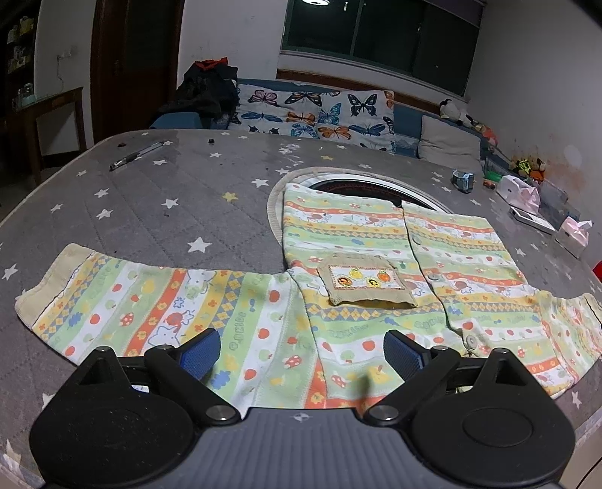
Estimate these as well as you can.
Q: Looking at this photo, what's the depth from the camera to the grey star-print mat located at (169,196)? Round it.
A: The grey star-print mat located at (169,196) sits about 32 cm away.
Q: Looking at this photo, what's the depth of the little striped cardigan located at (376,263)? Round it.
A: The little striped cardigan located at (376,263) sits about 27 cm away.
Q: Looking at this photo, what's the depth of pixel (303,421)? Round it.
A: Pixel (303,421) sits about 6 cm away.
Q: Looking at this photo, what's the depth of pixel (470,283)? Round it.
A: Pixel (470,283) sits about 27 cm away.
